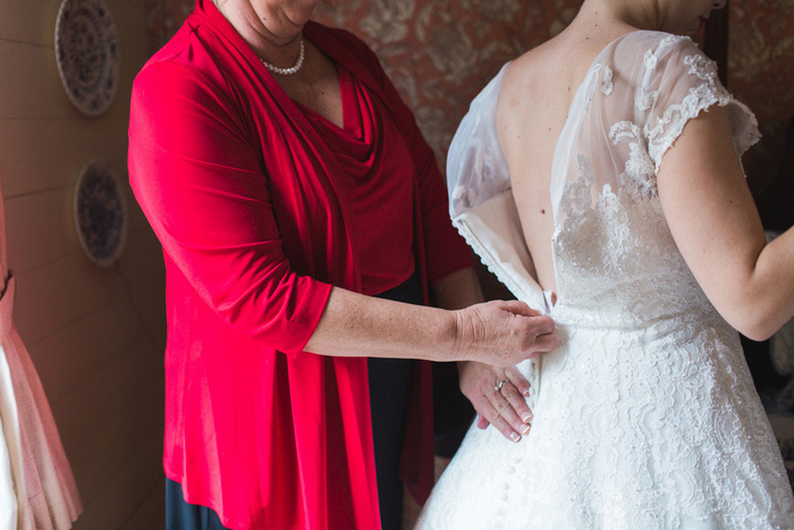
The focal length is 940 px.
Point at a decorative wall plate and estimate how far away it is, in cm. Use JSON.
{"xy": [100, 213], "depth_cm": 196.2}
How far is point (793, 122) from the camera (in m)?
2.27
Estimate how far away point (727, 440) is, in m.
1.25
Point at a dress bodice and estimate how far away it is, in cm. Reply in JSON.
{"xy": [599, 183], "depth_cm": 122.8}
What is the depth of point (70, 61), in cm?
185.2
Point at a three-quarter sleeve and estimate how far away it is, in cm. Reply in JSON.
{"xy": [216, 207], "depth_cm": 127.6}
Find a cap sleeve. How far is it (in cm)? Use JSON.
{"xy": [476, 154], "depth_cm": 149.2}
